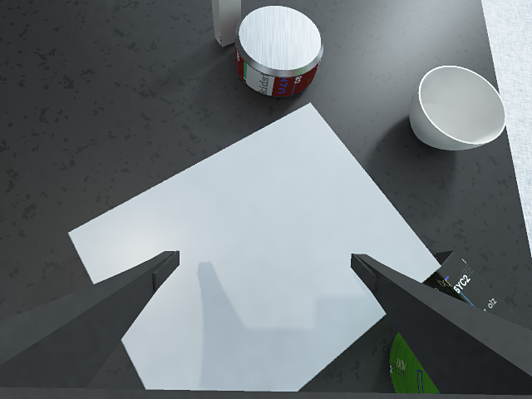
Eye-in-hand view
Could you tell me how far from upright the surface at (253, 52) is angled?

About 89 degrees.

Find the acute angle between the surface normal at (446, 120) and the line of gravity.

About 0 degrees.

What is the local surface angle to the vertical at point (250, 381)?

About 90 degrees.

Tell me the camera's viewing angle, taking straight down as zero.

About 18 degrees.

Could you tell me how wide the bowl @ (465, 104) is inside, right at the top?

About 8 cm.

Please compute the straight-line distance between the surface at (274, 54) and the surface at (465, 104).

About 20 cm.

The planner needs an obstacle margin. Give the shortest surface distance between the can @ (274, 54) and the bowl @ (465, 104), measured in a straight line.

About 9 cm.

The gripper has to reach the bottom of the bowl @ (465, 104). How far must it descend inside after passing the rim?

About 3 cm.

